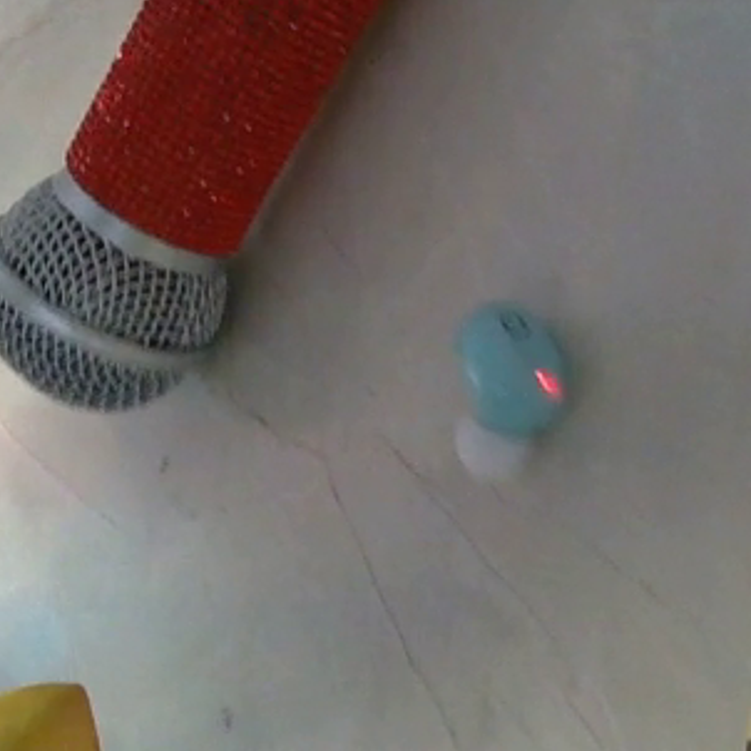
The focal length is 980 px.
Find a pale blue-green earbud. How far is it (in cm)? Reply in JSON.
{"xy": [513, 364], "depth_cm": 15.1}
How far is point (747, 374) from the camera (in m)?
0.14
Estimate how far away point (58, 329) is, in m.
0.19
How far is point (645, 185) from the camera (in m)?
0.15
